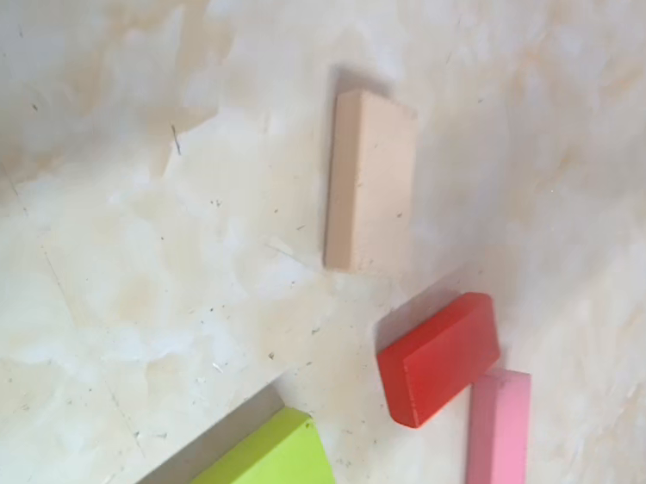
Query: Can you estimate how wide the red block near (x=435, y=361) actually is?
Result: I'd put it at 3 cm.
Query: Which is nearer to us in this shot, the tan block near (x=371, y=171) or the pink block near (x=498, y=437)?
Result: The closer one is the tan block.
